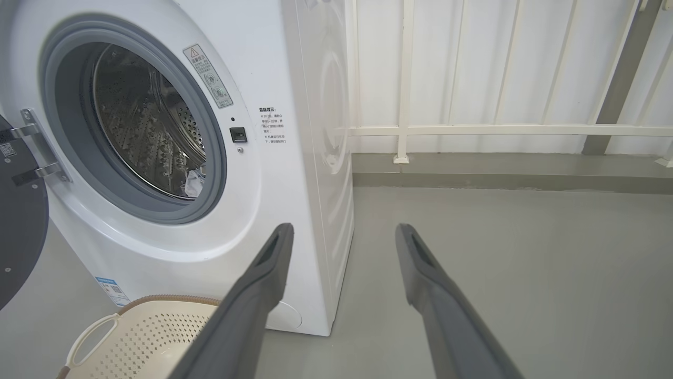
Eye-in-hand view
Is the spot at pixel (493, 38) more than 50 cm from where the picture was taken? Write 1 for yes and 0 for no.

1

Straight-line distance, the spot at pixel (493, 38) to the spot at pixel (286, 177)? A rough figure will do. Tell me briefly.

Roughly 104 cm.

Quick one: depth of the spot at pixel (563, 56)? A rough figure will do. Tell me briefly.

The depth is 89 cm.

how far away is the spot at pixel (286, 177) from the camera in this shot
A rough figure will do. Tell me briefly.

The depth is 36 cm.

